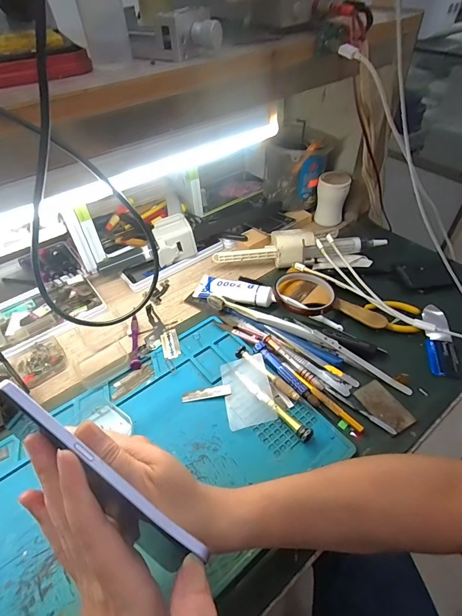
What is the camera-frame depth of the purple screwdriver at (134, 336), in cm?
46.6
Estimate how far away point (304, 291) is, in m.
0.49
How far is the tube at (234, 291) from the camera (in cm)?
51.1
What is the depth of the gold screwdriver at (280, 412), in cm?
39.1
